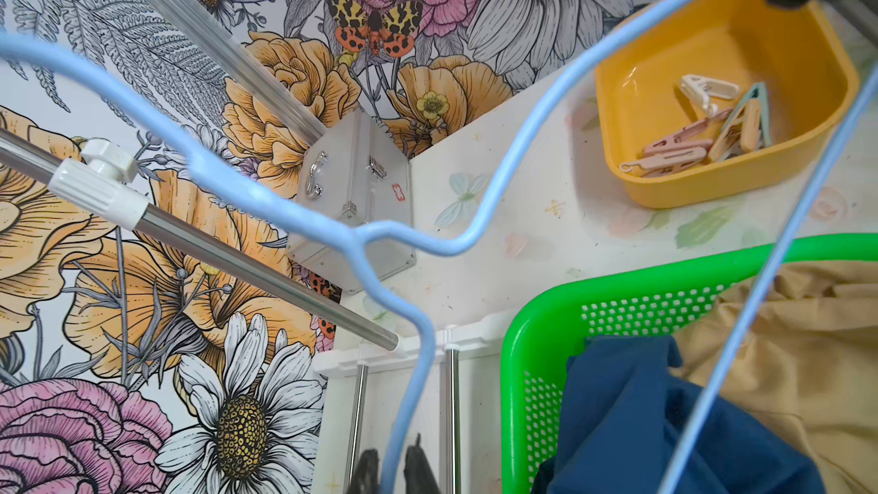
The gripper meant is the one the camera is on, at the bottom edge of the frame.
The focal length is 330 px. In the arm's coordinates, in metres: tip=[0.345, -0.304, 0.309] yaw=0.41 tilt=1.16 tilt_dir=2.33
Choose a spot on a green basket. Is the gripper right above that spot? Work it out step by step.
Green basket: pixel (646, 302)
Spot straight below the gripper: (548, 487)
Error right in the image ≈ 0.080 m
Error up in the image ≈ 0.122 m
Image right, in the arm's axes = (cos(yaw), sin(yaw)) = (cos(0.41), sin(0.41)) = (0.917, 0.399)
Image up, in the arm's axes = (-sin(yaw), cos(yaw)) = (-0.399, 0.917)
Move = error right * image right + error up * image up = 0.080 * (0.917, 0.399) + 0.122 * (-0.399, 0.917) = (0.025, 0.144) m
Target = tip + move = (0.345, -0.304) + (0.025, 0.144) = (0.370, -0.160) m
Distance to move = sqrt(0.025^2 + 0.144^2) = 0.146 m
Lined up (within 0.02 m)? 0.146 >= 0.02, so no
